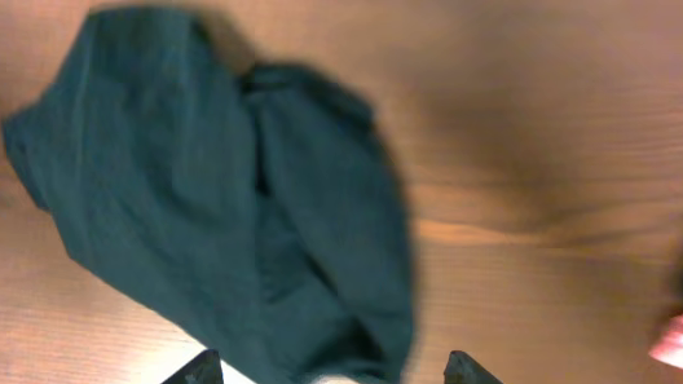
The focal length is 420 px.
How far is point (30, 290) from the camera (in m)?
0.32
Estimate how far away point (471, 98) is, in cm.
33.6
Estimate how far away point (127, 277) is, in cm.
31.0
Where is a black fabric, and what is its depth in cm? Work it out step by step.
Location: (206, 175)
Endpoints: (59, 75), (410, 308)
Apparent size = √((410 - 59)² + (308 - 75)²) = 421 px
Physical size ≈ 32.2 cm
Distance = focal length × physical size / apparent size = 420 × 32.2 / 421 = 32.1 cm
